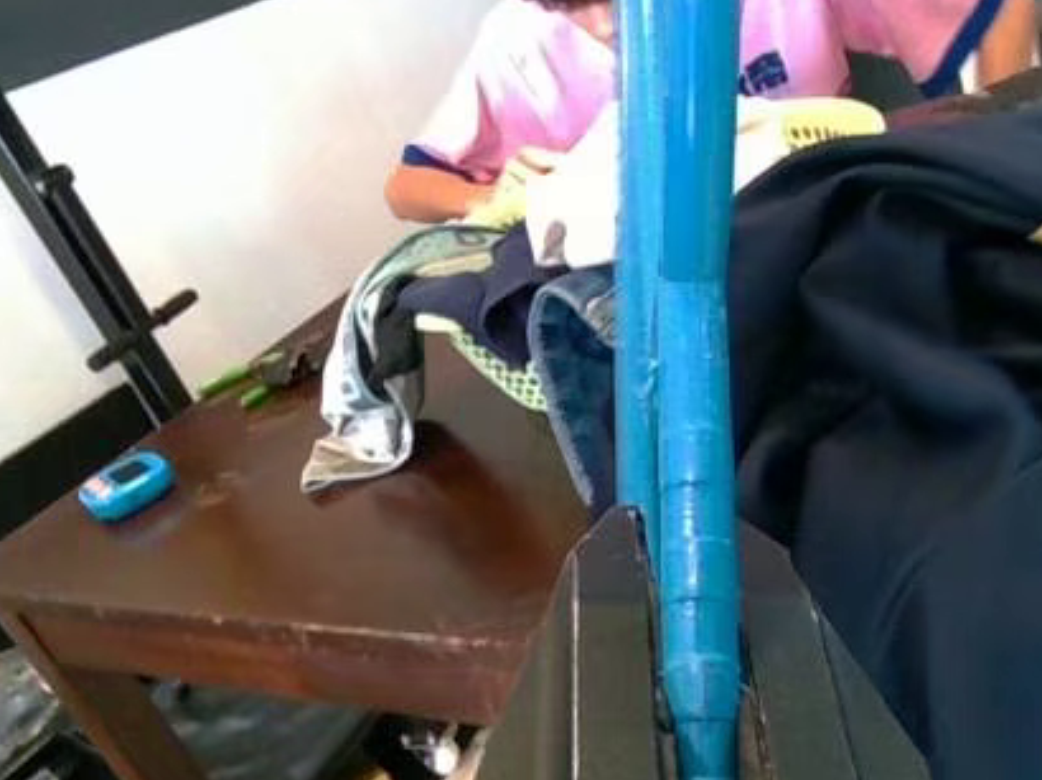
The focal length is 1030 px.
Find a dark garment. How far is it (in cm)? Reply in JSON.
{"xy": [489, 303], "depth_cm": 45.2}
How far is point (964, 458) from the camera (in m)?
0.24
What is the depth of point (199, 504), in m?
0.64
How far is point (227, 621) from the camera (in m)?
0.49
